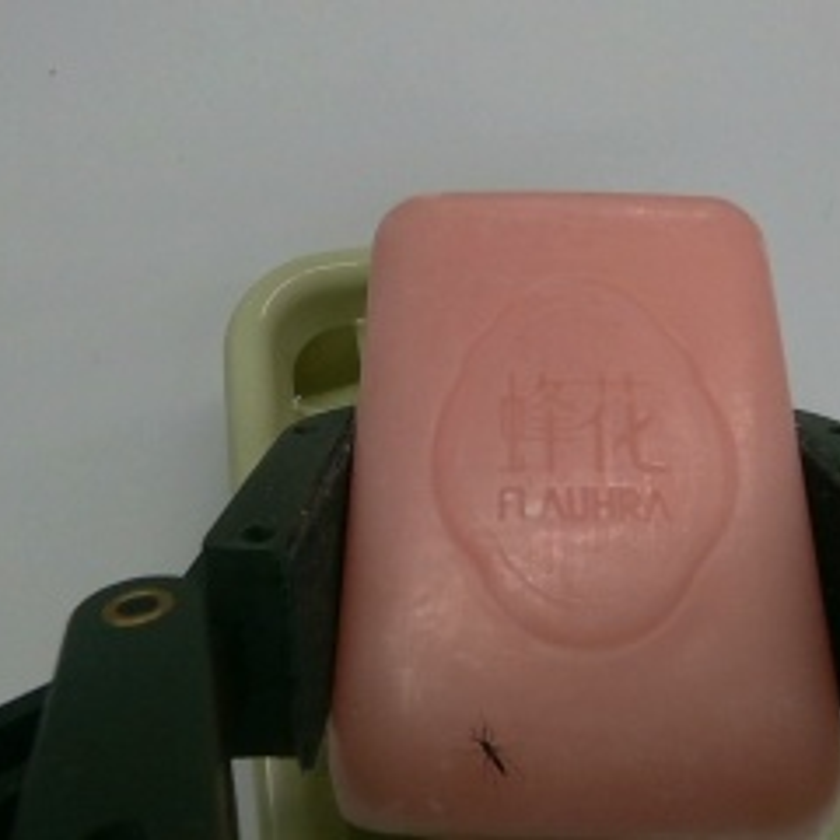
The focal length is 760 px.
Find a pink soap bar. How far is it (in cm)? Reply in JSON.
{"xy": [589, 694], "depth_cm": 7.3}
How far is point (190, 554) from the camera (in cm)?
15.2
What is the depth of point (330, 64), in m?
0.21
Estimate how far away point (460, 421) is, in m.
0.08
